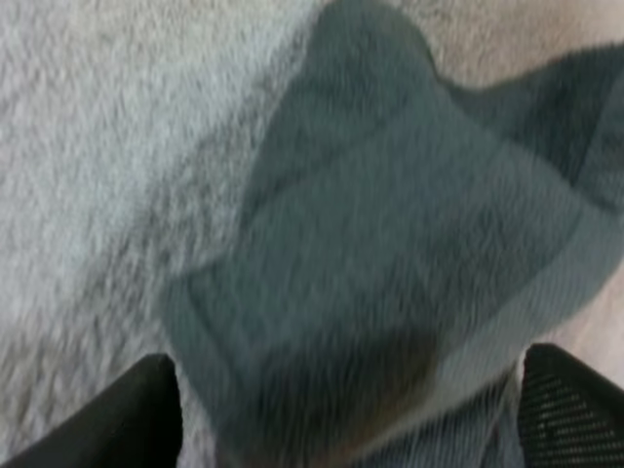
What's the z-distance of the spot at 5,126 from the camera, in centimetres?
13.1 centimetres
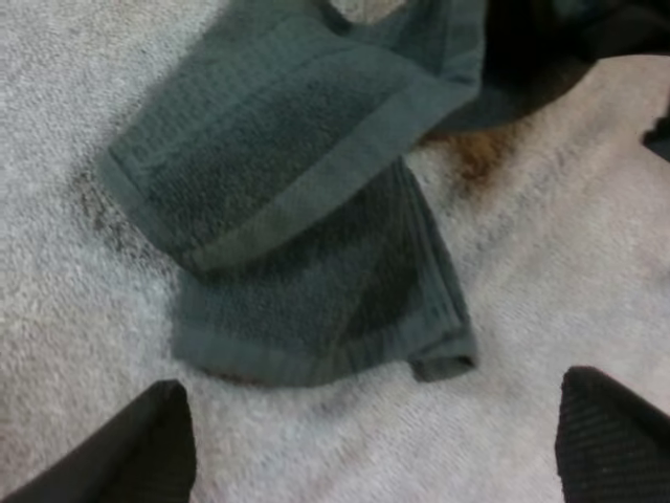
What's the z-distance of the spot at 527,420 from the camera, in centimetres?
29.8 centimetres
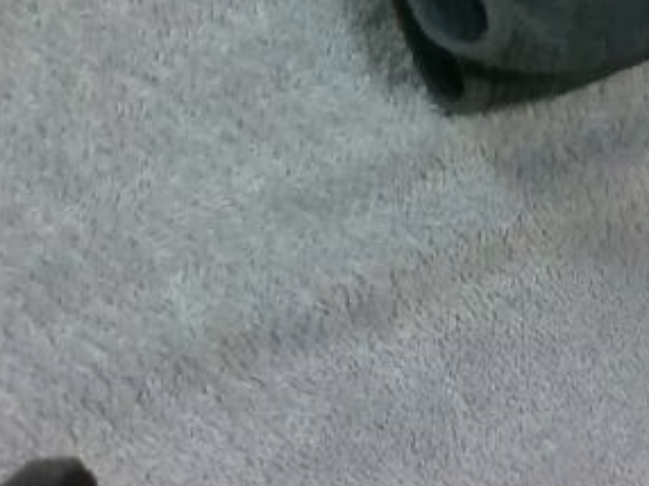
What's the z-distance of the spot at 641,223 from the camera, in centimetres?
39.1 centimetres
